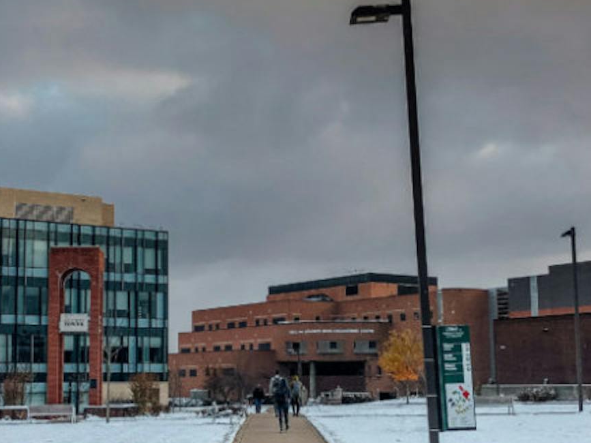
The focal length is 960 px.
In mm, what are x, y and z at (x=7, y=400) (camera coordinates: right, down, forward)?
(-14723, 9168, 47966)

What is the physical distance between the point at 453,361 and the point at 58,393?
33.8m

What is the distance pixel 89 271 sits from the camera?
4823 cm

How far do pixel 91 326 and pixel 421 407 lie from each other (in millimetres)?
17460

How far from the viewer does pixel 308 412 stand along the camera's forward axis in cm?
4880

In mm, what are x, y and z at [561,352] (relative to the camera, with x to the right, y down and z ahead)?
(20677, 10298, 75632)

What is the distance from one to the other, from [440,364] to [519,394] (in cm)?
4370

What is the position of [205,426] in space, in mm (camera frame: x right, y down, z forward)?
(-3393, 7757, 35667)

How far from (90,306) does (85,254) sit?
3780 millimetres

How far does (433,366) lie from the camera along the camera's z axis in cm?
1604

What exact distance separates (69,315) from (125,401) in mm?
27987

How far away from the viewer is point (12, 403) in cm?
4803

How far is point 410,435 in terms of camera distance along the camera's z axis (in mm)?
29968

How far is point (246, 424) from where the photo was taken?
36.5 metres

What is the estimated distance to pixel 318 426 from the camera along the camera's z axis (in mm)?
34136

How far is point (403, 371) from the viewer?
60.5 meters

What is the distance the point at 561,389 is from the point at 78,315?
29.1 metres

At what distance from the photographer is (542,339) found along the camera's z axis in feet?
254
